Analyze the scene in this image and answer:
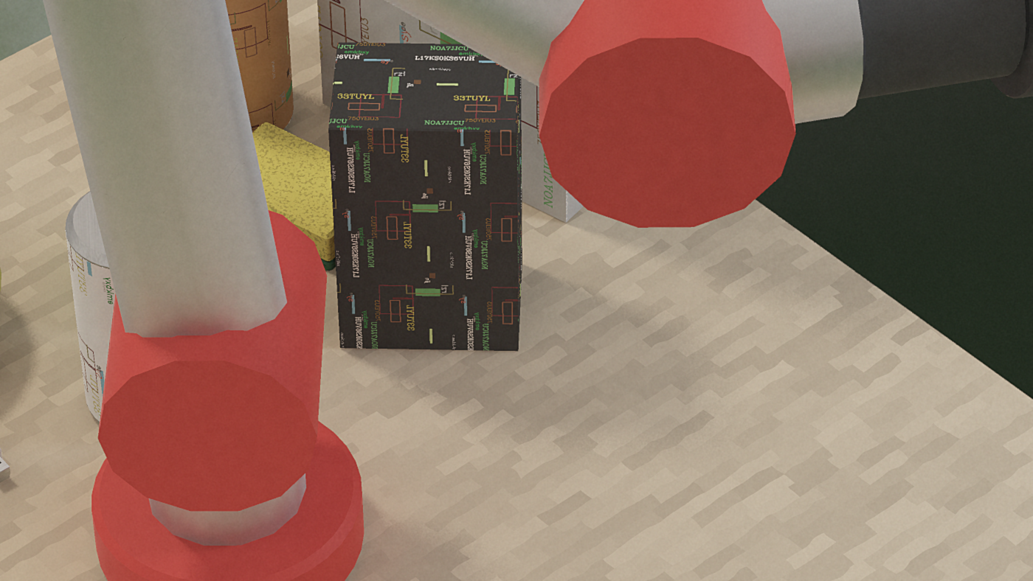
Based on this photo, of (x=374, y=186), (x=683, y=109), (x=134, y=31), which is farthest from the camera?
(x=374, y=186)

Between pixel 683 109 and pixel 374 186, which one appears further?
pixel 374 186

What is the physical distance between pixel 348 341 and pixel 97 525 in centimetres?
19.2

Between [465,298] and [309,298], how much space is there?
17.3cm

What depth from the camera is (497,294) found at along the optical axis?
1850 mm

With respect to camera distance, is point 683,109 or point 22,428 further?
point 22,428

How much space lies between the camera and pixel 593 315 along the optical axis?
74.69 inches

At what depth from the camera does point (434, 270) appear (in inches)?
72.46

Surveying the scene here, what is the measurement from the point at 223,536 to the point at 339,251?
17.8 cm

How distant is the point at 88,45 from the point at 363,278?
1.131ft

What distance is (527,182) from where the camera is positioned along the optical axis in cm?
194.9

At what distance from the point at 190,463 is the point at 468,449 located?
19.9 centimetres

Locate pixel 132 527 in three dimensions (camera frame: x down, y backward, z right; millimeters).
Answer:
(112, -1742, -181)

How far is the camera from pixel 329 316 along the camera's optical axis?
1.898m

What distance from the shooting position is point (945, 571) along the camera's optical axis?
176.6 cm

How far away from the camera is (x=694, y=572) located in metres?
1.766

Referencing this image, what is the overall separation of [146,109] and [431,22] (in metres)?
0.156

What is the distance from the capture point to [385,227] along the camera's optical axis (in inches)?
71.71

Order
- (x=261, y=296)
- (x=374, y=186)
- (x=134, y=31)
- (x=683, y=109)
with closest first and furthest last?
1. (x=683, y=109)
2. (x=134, y=31)
3. (x=261, y=296)
4. (x=374, y=186)

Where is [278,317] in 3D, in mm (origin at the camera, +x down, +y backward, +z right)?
(12, -1663, -107)

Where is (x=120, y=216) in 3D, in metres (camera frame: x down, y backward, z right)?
(-0.032, -1.598, -0.172)

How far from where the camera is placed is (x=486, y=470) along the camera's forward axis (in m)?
1.817

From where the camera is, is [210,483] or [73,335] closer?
[210,483]
